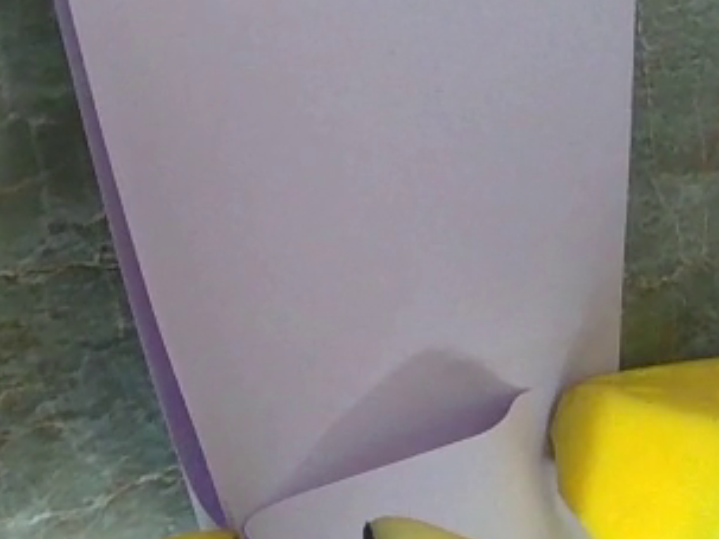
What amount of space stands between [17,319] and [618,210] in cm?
9.5

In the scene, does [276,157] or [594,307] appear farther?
[594,307]

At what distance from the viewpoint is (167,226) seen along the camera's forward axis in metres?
0.112

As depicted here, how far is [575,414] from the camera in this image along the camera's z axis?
0.489 feet

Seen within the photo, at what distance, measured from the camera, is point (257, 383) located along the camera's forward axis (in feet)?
0.405

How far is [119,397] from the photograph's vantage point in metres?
0.113

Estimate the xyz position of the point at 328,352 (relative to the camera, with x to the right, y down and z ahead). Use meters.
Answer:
(-0.004, 0.011, 0.128)

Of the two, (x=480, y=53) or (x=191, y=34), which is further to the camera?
(x=480, y=53)

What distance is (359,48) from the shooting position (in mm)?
121

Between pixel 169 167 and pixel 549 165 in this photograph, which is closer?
pixel 169 167

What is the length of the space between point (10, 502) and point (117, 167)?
41mm

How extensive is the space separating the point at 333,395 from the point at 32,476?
0.042 metres

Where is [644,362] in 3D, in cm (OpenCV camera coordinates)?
(4.8, 1.6, 16.4)

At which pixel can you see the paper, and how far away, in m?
(350, 58), 0.120 m

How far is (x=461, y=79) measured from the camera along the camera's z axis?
5.13 inches

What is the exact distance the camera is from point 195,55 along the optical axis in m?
0.109

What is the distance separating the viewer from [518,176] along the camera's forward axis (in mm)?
140

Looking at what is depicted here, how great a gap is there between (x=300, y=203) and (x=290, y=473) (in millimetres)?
38
